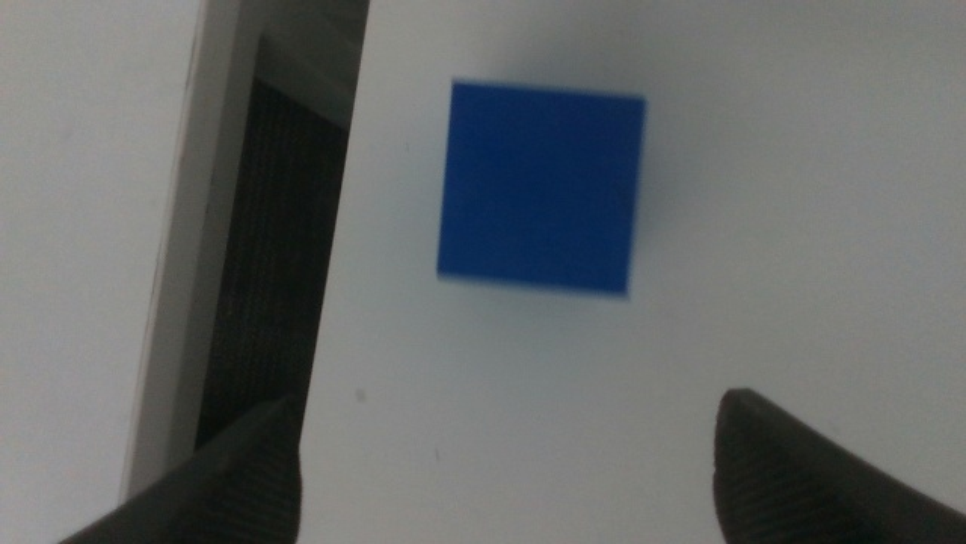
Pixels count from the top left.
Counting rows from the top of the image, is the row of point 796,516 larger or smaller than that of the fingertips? larger
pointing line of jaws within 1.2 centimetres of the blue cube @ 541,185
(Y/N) N
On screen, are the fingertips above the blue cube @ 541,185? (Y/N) N
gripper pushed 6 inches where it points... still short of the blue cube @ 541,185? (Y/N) N
